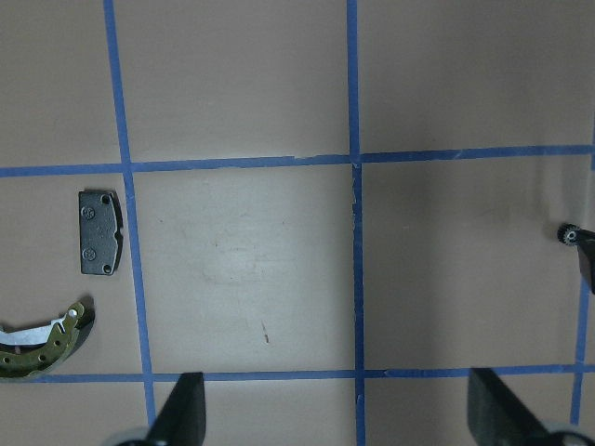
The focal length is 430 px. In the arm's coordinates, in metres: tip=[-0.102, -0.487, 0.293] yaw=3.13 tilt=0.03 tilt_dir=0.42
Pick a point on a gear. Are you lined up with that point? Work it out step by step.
Gear: pixel (567, 232)
Going straight down, the gripper lands at: (322, 242)
Error right in the image ~ 0.252 m
Error up in the image ~ 0.008 m
Image right, in the arm's axes = (cos(yaw), sin(yaw)) = (cos(3.13), sin(3.13)) = (-1.000, 0.012)
Image up, in the arm's axes = (-sin(yaw), cos(yaw)) = (-0.012, -1.000)
Move = error right * image right + error up * image up = 0.252 * (-1.000, 0.012) + 0.008 * (-0.012, -1.000) = (-0.252, -0.005) m
New position = tip + move = (-0.102, -0.487) + (-0.252, -0.005) = (-0.354, -0.492) m
Distance to move = sqrt((-0.252)**2 + (-0.005)**2) = 0.252 m
Lined up (within 0.02 m)? 0.252 >= 0.02, so no
